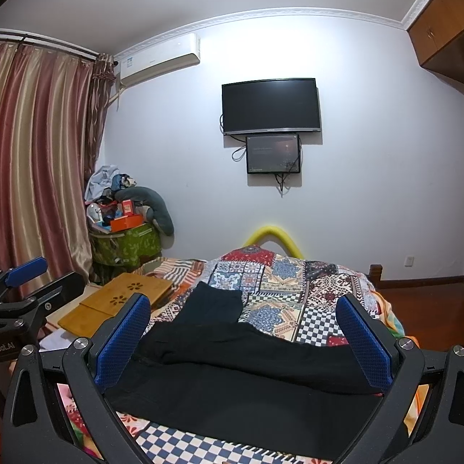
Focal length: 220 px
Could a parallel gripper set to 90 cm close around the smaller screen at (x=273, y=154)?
Yes
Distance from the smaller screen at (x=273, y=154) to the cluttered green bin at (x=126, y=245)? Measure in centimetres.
Approx. 130.8 cm
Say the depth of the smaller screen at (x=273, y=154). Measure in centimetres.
Approx. 152.9 cm
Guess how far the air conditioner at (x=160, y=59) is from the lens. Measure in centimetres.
Approx. 142.5 cm
